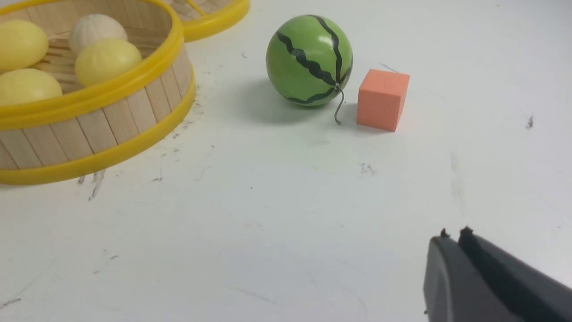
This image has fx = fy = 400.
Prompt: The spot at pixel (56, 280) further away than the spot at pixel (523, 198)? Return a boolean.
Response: false

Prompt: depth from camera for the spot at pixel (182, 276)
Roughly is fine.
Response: approx. 26 cm

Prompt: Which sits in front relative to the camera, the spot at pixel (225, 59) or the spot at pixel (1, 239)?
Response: the spot at pixel (1, 239)

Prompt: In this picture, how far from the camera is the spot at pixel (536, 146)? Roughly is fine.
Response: approx. 34 cm

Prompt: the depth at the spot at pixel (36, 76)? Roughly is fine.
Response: approx. 32 cm

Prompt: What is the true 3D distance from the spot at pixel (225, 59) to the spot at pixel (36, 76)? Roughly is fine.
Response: approx. 20 cm

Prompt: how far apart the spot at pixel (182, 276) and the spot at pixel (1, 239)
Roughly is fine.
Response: approx. 14 cm

